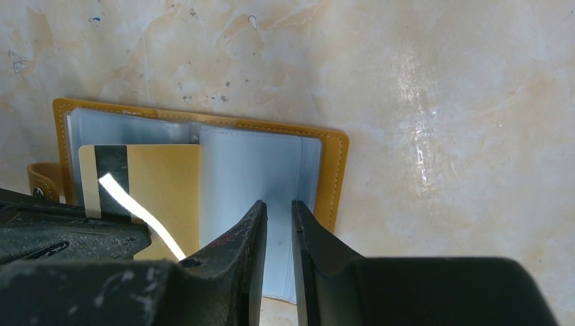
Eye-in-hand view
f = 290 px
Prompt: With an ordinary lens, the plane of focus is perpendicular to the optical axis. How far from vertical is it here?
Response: approximately 72 deg

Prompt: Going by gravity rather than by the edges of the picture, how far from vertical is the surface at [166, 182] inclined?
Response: approximately 56 deg

